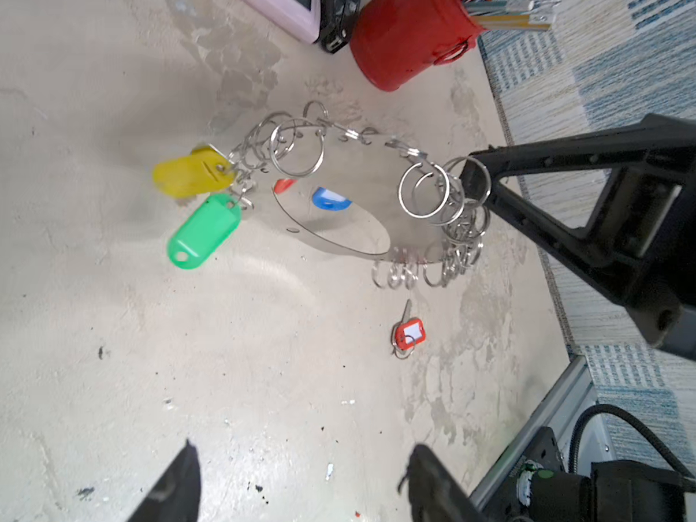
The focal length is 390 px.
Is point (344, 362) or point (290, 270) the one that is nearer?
point (290, 270)

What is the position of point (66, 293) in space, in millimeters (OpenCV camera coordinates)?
(-155, 16, 198)

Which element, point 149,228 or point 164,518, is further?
point 149,228

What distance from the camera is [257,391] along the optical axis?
0.27 m

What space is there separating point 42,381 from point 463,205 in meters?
0.23

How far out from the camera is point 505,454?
0.48 m

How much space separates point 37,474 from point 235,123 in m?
0.24

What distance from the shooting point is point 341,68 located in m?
0.40

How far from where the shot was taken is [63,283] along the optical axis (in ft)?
0.65

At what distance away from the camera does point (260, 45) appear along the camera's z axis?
12.77 inches

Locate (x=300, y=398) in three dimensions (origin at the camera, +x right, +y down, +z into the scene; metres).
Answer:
(-0.038, 0.096, 0.295)

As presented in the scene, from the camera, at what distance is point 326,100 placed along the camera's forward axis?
1.224 feet

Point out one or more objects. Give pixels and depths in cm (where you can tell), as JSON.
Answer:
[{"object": "red-tagged key", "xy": [408, 333], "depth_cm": 39.4}, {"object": "mottled beige tabletop", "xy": [11, 265], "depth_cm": 18.2}, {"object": "yellow tag", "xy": [192, 177]}]

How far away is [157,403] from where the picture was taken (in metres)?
0.22

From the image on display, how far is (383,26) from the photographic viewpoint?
0.39m

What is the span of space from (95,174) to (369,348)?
252mm

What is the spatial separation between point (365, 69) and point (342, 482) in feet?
1.22

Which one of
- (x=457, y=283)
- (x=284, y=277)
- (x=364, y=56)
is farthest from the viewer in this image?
(x=457, y=283)
